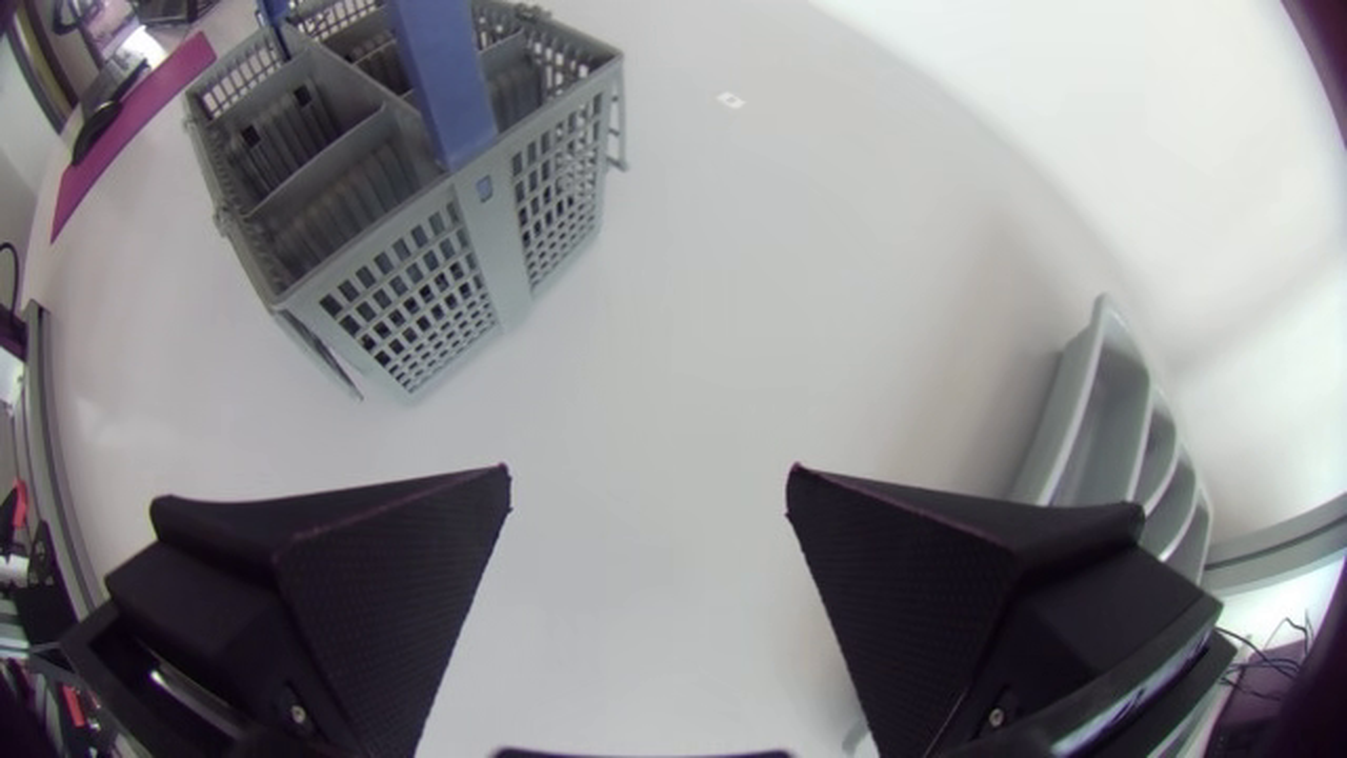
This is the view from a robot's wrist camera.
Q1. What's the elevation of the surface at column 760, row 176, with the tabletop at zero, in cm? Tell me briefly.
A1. Measured up from the tabletop, the surface at column 760, row 176 is at 0.0cm.

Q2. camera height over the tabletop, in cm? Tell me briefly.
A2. The lens's height over the tabletop is 21.8cm.

